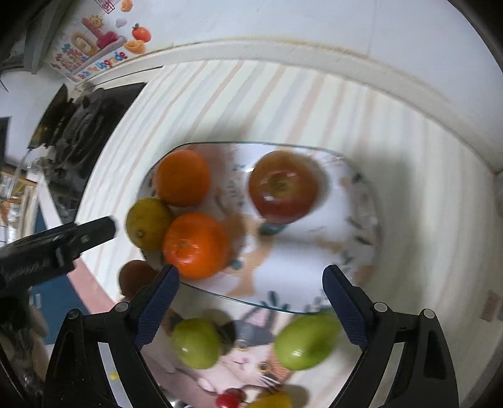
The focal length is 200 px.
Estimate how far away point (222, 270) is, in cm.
19.2
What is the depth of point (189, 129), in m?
0.26
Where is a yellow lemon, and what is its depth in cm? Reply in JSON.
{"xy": [149, 218], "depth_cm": 16.9}
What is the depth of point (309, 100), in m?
0.22
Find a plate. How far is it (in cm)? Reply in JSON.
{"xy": [276, 271], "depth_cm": 18.3}
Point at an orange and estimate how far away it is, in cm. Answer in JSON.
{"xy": [182, 179], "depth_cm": 17.8}
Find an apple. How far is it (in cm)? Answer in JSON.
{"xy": [283, 187], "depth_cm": 14.1}
